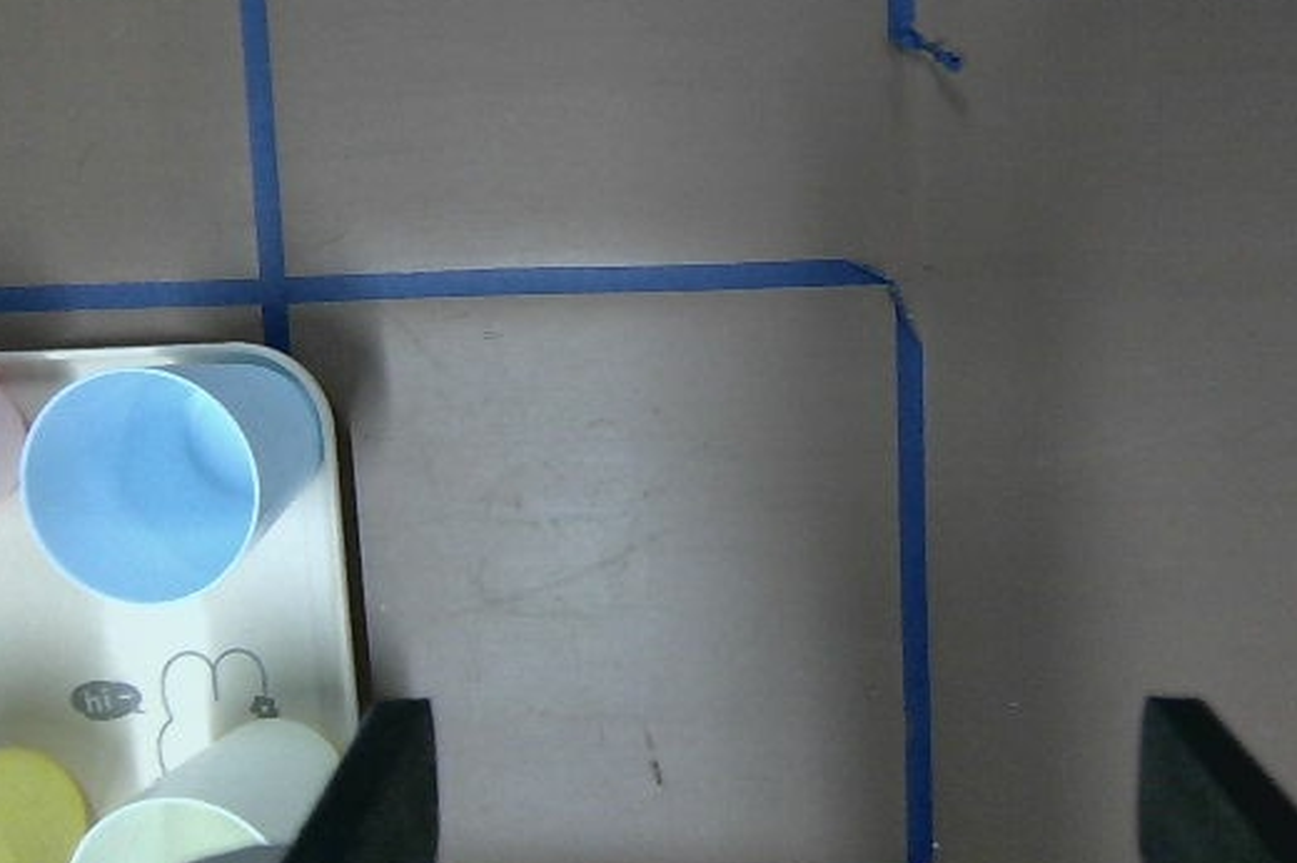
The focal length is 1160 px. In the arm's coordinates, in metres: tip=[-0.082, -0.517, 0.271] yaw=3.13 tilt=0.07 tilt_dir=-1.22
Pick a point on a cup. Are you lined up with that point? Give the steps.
Cup: pixel (158, 470)
Going straight down, the gripper lands at: (768, 425)
Error right in the image ~ -0.224 m
Error up in the image ~ -0.011 m
Image right, in the arm's axes = (cos(yaw), sin(yaw)) = (cos(3.13), sin(3.13)) = (-1.000, 0.012)
Image up, in the arm's axes = (-sin(yaw), cos(yaw)) = (-0.012, -1.000)
Move = error right * image right + error up * image up = -0.224 * (-1.000, 0.012) + (-0.011) * (-0.012, -1.000) = (0.224, 0.008) m
New position = tip + move = (-0.082, -0.517) + (0.224, 0.008) = (0.142, -0.509) m
Distance to move = sqrt(0.224**2 + 0.008**2) = 0.224 m
Lined up (within 0.02 m)? 0.224 >= 0.02, so no
